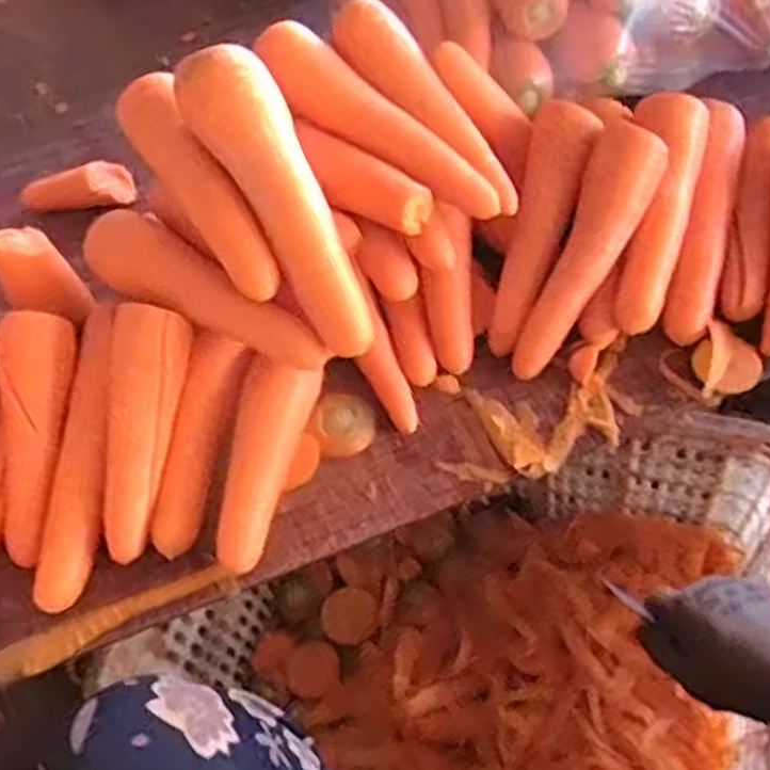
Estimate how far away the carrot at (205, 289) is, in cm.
59.4
